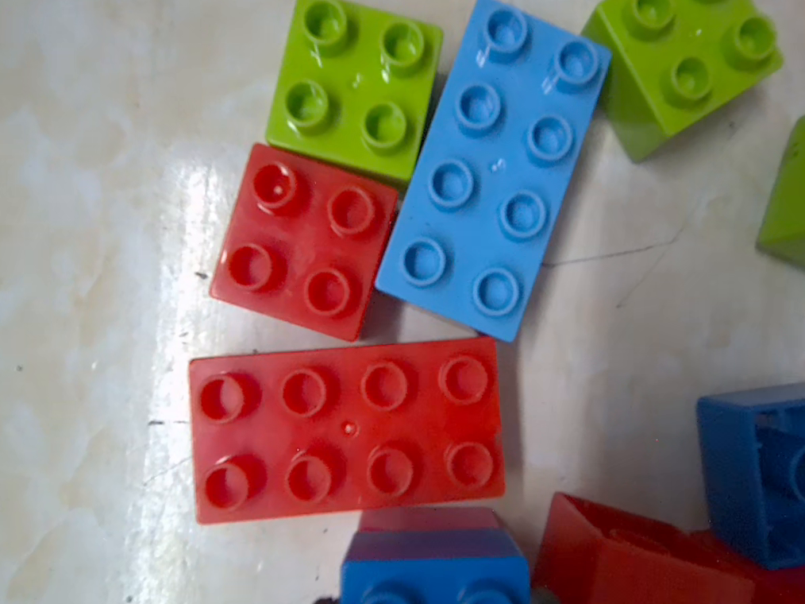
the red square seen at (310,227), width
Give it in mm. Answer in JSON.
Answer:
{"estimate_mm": 31}
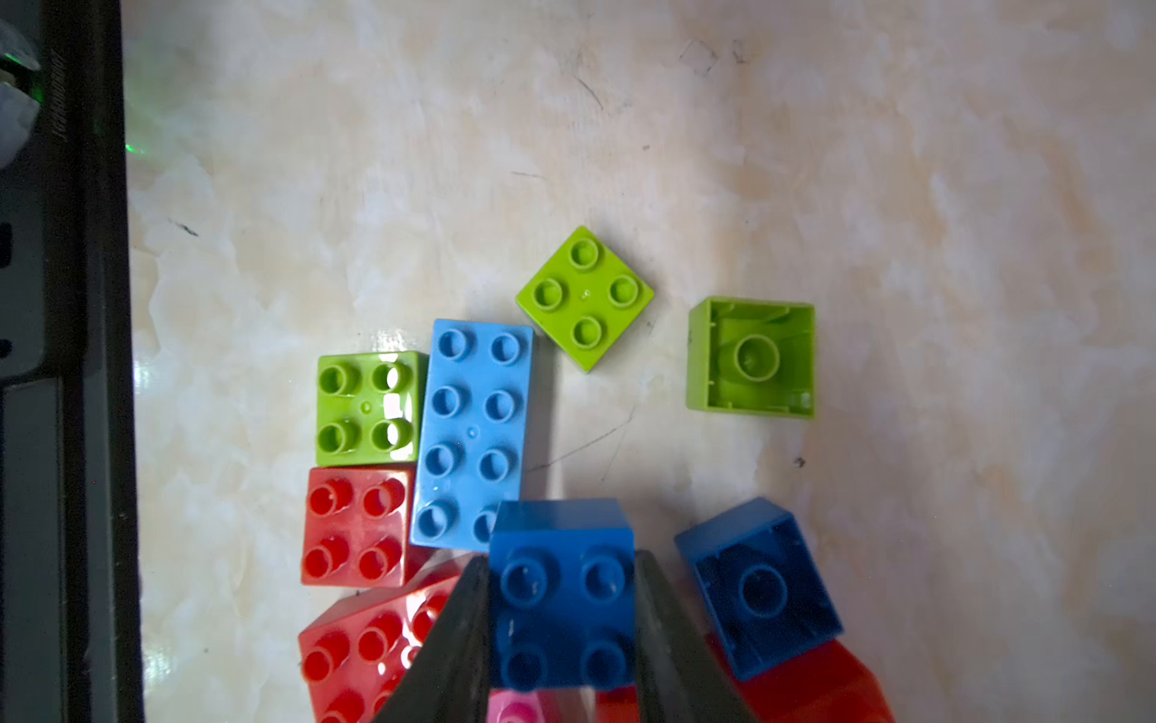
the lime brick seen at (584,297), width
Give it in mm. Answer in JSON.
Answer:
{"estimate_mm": 31}
